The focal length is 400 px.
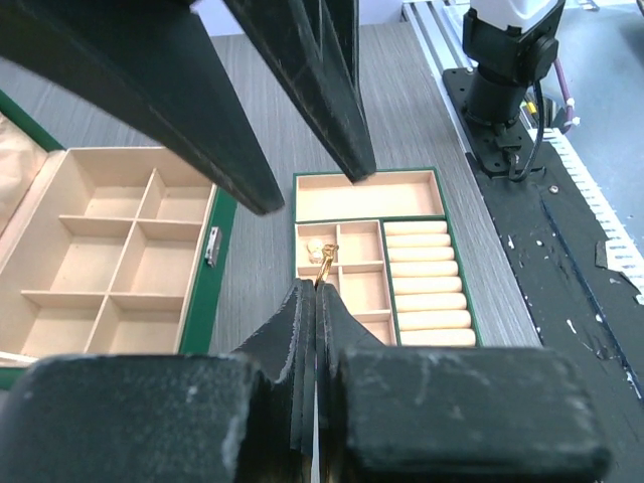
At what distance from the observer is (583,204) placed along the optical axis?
0.42 m

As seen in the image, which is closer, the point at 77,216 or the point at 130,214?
the point at 77,216

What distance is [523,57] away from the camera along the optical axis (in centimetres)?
37.9

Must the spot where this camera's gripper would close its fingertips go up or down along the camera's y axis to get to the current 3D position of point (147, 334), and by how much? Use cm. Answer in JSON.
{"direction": "down", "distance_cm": 6.2}

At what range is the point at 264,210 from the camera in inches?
5.15

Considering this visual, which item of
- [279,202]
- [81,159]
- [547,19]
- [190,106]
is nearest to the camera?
[190,106]

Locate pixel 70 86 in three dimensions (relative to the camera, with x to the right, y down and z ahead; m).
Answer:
(-0.062, -0.039, 0.096)

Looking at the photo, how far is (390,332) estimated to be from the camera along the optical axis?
13.11 inches

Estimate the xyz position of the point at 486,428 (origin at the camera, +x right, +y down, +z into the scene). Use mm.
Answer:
(13, 14, 30)

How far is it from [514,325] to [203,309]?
27.1 cm

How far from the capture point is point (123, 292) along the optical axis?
0.34 m

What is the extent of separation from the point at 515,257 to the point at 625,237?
0.381 feet

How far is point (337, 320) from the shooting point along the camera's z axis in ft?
0.34

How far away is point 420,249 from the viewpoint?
0.37 m

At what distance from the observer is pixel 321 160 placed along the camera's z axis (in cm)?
46.9

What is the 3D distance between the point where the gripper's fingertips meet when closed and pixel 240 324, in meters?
0.22

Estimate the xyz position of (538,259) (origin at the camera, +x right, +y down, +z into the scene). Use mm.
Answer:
(211, 15, 384)

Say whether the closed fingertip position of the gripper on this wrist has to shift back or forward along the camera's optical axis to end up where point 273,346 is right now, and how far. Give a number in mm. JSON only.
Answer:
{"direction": "back", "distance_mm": 65}

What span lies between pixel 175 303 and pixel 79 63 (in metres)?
0.28

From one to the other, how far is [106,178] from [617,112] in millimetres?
628

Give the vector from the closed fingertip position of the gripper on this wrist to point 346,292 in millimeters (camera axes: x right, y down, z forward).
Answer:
(25, 26, 214)

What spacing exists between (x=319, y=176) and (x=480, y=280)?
19.4cm

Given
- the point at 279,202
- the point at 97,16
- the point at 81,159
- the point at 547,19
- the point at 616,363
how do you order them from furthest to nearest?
the point at 81,159, the point at 547,19, the point at 616,363, the point at 279,202, the point at 97,16

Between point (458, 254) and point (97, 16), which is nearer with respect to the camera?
point (97, 16)

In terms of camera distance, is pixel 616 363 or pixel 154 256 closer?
pixel 616 363

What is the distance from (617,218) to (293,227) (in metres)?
0.34

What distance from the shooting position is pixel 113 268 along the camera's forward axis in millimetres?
386
